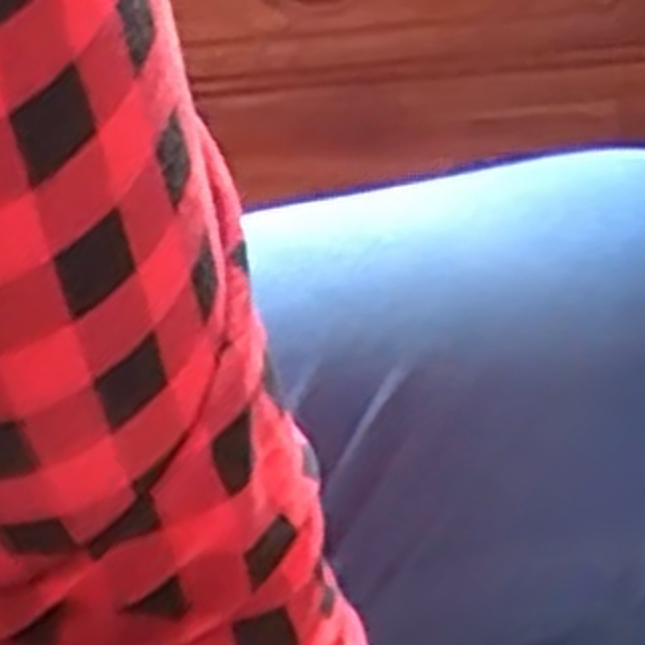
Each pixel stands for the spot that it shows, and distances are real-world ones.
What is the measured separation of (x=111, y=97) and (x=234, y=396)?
2.97 inches

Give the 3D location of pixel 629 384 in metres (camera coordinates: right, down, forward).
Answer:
(0.090, 0.018, 0.433)

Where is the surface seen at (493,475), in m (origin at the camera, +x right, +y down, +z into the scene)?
(0.051, 0.045, 0.440)

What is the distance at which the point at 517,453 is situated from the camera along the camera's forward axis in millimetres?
438

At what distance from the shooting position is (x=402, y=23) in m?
1.00

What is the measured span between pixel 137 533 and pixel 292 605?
0.05m

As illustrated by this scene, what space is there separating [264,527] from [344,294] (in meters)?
0.14

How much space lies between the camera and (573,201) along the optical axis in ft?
1.49

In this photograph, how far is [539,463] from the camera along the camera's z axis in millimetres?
438

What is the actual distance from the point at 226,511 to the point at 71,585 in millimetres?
36

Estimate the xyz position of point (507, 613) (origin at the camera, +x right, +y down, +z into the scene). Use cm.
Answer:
(5.6, 8.9, 45.4)

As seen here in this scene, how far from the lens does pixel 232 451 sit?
0.30 m

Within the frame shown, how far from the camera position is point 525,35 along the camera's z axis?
99.3cm

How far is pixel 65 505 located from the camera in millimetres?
284

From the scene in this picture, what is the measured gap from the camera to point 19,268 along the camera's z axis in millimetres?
243

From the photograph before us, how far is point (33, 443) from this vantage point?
0.882 feet
